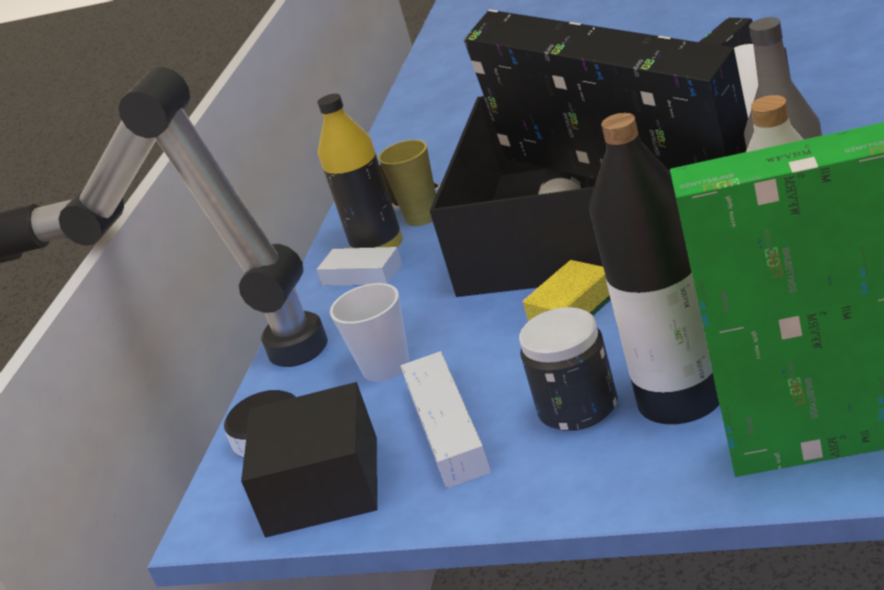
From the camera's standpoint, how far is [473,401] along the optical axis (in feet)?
5.140

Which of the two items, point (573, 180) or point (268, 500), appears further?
point (573, 180)

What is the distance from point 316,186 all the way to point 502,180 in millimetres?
560

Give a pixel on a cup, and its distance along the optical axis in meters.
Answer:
(410,179), 1.898 meters

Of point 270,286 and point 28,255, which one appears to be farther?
point 28,255

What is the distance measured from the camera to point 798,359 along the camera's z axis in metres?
1.282

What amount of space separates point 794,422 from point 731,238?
7.91 inches

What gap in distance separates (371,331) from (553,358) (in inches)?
10.00

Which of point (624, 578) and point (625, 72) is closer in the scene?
point (625, 72)

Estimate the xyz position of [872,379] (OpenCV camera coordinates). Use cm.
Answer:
(37.6, 7.4, 129.0)

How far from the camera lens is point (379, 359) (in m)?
1.628

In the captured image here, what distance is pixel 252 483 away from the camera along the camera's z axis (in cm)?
142.7

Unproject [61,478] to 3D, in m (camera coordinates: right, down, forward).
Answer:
(-0.423, 0.204, 1.641)

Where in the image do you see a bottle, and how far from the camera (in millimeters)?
(650, 279), 1357 millimeters

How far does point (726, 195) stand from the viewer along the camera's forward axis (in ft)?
3.945

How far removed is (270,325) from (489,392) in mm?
301

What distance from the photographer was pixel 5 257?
6.057ft

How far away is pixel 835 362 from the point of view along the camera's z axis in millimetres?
1283

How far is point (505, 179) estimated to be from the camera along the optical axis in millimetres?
1983
